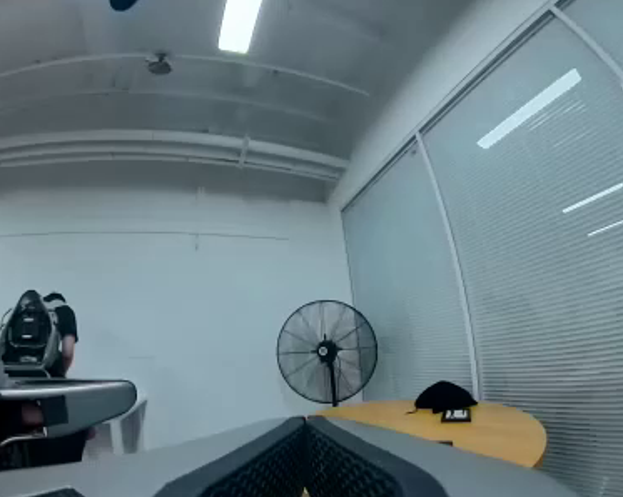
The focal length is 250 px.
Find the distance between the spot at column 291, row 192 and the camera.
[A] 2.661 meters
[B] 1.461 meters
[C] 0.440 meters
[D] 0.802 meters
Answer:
[A]
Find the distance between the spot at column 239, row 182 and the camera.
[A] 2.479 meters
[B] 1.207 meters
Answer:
[A]
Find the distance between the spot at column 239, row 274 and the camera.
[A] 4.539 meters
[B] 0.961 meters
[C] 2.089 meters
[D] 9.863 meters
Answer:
[C]
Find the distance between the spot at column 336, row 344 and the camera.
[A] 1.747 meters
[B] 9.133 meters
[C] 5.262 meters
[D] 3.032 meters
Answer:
[A]
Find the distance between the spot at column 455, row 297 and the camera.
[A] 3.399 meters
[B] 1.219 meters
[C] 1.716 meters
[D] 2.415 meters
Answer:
[B]
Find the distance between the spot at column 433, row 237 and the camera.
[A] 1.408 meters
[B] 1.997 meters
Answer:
[A]
